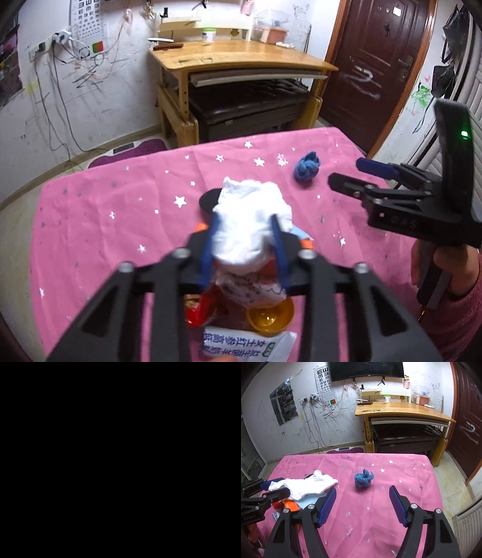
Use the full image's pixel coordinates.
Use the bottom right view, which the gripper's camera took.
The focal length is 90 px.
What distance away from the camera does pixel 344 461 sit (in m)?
0.25

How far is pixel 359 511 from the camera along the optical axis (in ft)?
0.49

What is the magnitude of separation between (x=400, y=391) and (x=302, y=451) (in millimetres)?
2047

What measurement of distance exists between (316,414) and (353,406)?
0.58 metres

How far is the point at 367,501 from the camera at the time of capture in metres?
0.16

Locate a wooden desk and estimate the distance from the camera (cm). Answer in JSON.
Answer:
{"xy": [399, 410], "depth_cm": 62.4}

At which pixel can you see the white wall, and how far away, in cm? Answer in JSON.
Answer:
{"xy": [327, 428], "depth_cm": 134.4}

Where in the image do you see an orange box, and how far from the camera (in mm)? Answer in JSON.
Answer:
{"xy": [291, 505], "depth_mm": 106}

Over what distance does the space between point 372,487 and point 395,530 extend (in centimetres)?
9.6

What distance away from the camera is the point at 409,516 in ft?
0.20

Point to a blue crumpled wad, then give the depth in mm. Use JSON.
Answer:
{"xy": [363, 478], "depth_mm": 168}

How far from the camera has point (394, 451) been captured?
90.3cm

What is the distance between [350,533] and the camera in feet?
0.40

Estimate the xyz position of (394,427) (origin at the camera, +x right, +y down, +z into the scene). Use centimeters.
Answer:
(36.3, -41.9, 94.4)

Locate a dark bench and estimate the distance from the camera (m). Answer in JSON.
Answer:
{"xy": [405, 435], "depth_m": 0.806}

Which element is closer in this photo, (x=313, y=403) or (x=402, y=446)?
(x=402, y=446)

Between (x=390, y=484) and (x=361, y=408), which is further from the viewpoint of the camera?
(x=361, y=408)

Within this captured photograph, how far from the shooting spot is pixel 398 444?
84.9 cm

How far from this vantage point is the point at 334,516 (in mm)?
145

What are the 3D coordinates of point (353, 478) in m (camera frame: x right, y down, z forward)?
(-0.019, 0.030, 0.202)

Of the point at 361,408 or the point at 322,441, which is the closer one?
the point at 361,408

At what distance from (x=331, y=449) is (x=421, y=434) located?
1.40 meters
